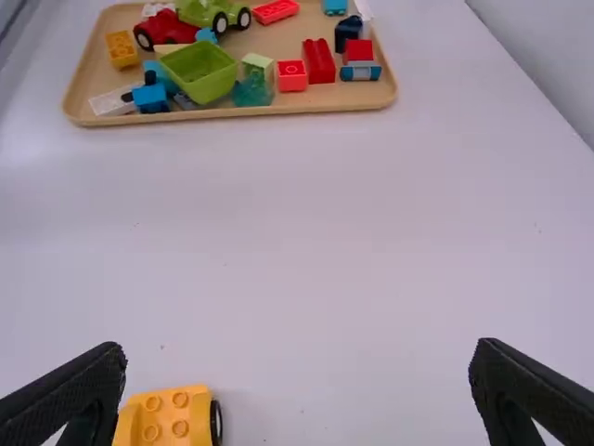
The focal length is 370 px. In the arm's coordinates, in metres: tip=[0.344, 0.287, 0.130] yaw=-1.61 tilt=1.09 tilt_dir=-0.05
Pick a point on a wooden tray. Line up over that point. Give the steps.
Wooden tray: at (279, 109)
Spot straight below the gripper: (295, 440)
Gap right in the picture ≈ -0.018 m
Gap up in the picture ≈ 0.316 m
Picture right, in the arm's axes = (cos(yaw), sin(yaw)) = (cos(-1.61), sin(-1.61)) = (-0.039, -0.999)
Picture up, in the arm's axes = (-sin(yaw), cos(yaw)) = (0.999, -0.039)
Move = gap right * picture right + gap up * picture up = -0.018 * (-0.039, -0.999) + 0.316 * (0.999, -0.039) = (0.316, 0.006) m
Target = tip + move = (0.344, 0.287) + (0.316, 0.006) = (0.660, 0.293) m
Length of the move = sqrt(0.316^2 + 0.006^2) = 0.316 m
Lined up already (within 0.02 m)? 0.316 >= 0.02, so no
